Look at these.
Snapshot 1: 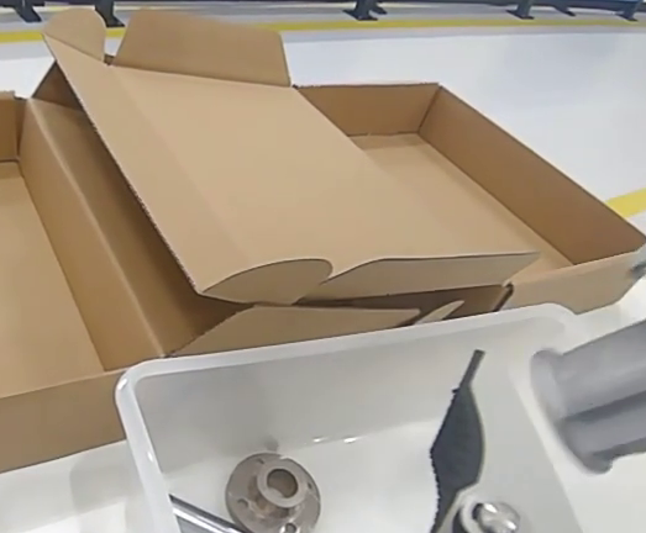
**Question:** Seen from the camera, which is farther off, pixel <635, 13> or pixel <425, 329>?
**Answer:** Pixel <635, 13> is further.

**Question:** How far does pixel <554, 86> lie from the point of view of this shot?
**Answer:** 317.2 cm or so.

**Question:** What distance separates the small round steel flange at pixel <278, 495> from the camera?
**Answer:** Somewhere near 34.0 cm.

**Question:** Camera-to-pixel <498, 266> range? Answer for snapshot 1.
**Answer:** About 42.2 cm.

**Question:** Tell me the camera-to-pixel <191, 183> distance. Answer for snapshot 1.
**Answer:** Its depth is about 40.3 cm.

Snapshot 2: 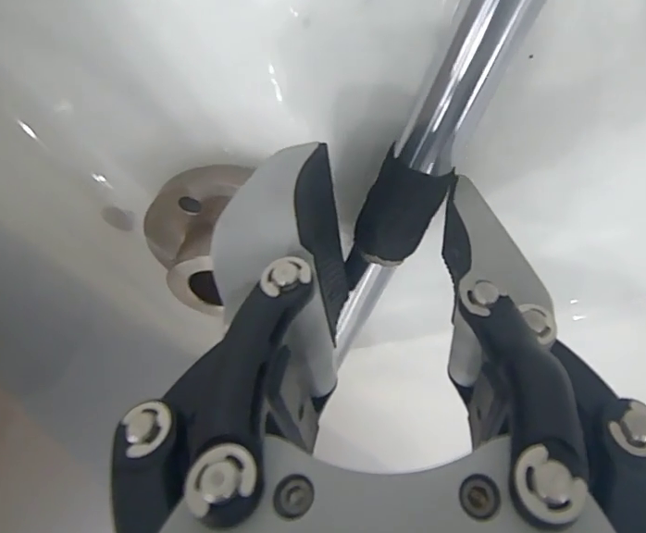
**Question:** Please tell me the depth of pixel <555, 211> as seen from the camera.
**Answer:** Roughly 13.0 cm from the viewpoint.

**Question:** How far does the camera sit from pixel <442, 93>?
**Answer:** It's 10.0 cm away.

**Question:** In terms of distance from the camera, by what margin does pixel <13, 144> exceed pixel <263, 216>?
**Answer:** 2.0 cm.

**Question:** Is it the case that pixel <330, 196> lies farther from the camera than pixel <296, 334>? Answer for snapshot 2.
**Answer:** yep

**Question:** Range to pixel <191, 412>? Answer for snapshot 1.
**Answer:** 30.9 cm, roughly.

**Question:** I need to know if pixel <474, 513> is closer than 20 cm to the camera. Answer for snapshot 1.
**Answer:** yep

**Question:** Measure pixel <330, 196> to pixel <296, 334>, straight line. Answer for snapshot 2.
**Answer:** Approximately 4.1 cm.

